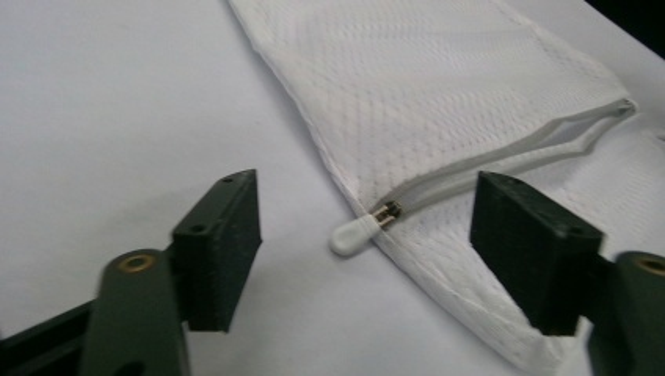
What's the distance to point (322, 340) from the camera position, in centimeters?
12
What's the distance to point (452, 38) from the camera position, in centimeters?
26
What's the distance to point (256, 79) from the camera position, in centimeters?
17
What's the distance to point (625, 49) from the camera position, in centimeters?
38
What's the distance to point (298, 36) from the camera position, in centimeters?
20
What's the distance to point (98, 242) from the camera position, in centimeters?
11
